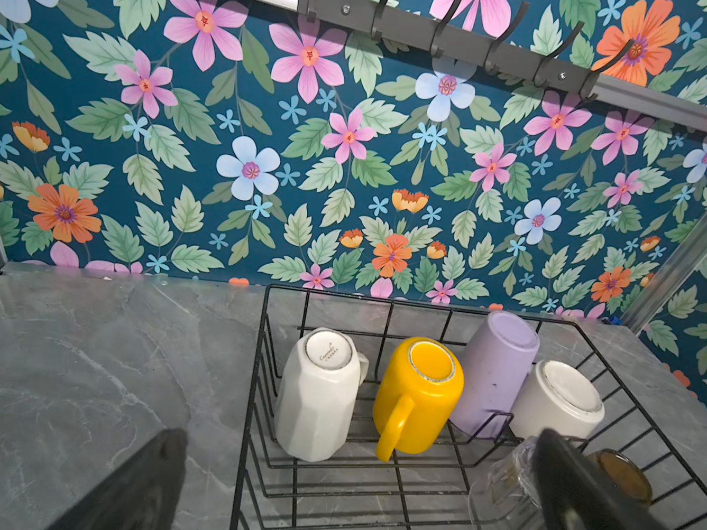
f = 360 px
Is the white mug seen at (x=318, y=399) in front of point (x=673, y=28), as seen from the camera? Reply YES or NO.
YES

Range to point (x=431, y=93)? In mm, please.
484 millimeters.

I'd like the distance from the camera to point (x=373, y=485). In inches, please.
Approximately 15.5 inches.

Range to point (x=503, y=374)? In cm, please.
That's 39.2 centimeters.

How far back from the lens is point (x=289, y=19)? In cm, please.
41.4 centimeters.

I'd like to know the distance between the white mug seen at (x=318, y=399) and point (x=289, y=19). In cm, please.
Best guess: 40.2 centimeters.

